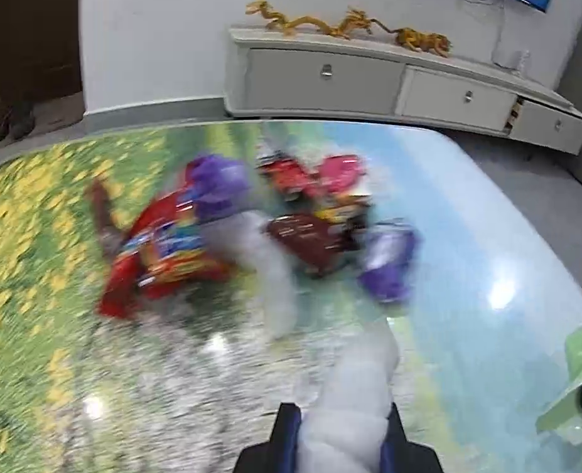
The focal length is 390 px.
Where along the depth axis is pixel 311,80, counting from the camera?
Around 131 cm.

Of the two, pixel 270,457 and pixel 366,252, which one is farther back?
Looks like pixel 366,252.

ok so pixel 118,201 and pixel 282,382, which one is further away from the camera in this shot
Pixel 118,201, it's more distant.

Compute the depth of pixel 85,338 in camera coordinates.
The depth is 20 cm.

